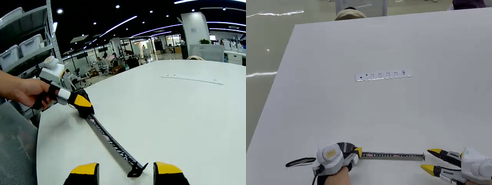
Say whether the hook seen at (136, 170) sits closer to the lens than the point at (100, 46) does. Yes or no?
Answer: Yes.
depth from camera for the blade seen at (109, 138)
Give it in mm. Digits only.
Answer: 201
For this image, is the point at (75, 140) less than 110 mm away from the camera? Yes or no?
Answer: No.
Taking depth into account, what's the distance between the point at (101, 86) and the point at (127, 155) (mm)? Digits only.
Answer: 551
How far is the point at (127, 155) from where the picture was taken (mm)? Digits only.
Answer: 149
